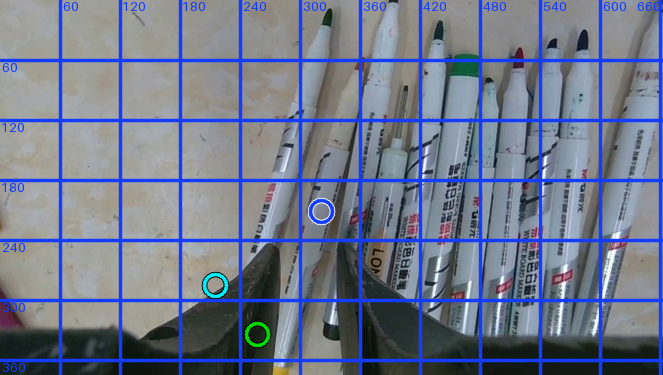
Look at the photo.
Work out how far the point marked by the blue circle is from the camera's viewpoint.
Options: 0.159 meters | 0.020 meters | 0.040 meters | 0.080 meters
0.159 meters

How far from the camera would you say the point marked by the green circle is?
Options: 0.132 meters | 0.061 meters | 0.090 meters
0.090 meters

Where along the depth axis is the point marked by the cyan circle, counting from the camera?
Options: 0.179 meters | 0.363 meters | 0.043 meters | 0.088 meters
0.179 meters

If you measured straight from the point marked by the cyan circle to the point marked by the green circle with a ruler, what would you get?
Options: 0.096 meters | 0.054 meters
0.096 meters

